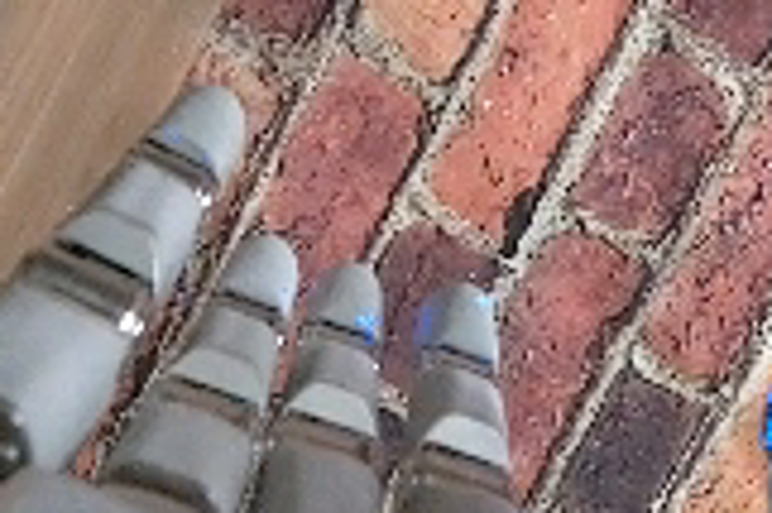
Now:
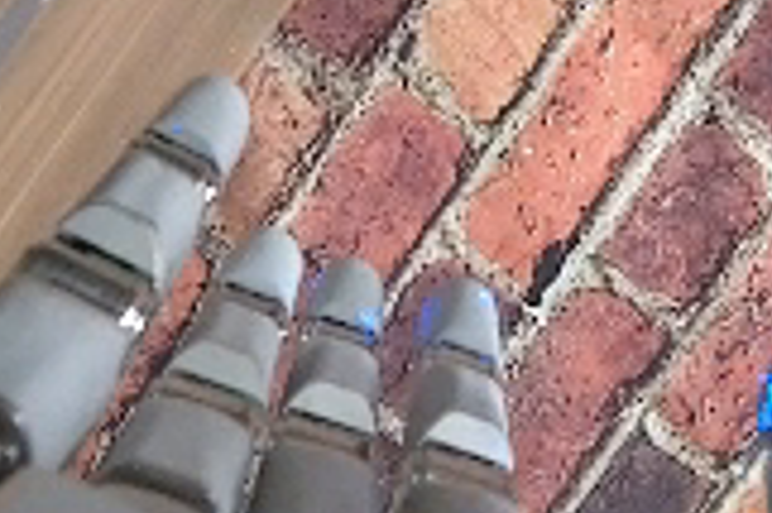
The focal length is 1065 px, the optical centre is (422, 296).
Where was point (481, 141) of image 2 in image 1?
[439, 100]
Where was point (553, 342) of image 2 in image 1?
[533, 291]
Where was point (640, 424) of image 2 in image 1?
[627, 360]
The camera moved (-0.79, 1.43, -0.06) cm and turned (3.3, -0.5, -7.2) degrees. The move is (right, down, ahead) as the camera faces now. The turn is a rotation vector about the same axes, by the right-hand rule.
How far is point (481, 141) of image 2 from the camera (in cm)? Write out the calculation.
Same point in image 1: (439, 100)
Lens distortion: small, but non-square pixels can throw off triangulation
Depth ~ 54.7 cm
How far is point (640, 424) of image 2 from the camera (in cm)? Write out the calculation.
Same point in image 1: (627, 360)
Lens distortion: small, but non-square pixels can throw off triangulation
Depth ~ 56.4 cm
